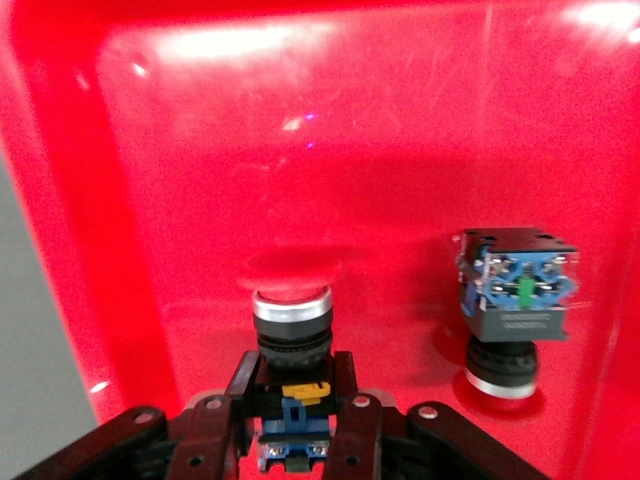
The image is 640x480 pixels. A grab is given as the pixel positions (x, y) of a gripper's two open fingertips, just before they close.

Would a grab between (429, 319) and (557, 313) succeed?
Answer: Yes

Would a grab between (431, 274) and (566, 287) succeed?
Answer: Yes

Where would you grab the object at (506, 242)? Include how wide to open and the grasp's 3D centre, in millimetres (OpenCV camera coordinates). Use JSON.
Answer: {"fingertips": [[423, 358], [560, 364]], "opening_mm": 66, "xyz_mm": [80, 55, 183]}

